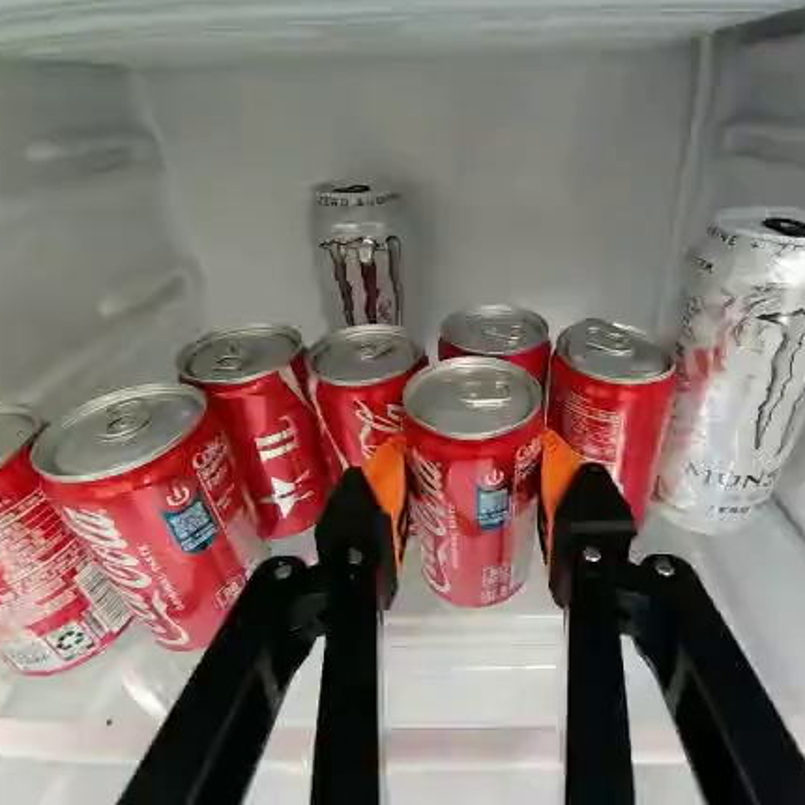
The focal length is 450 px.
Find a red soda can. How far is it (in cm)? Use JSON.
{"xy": [474, 407], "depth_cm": 16.7}
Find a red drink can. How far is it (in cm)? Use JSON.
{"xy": [249, 369], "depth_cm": 19.4}
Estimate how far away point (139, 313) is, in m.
0.284
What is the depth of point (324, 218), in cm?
26.2
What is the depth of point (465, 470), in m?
0.162
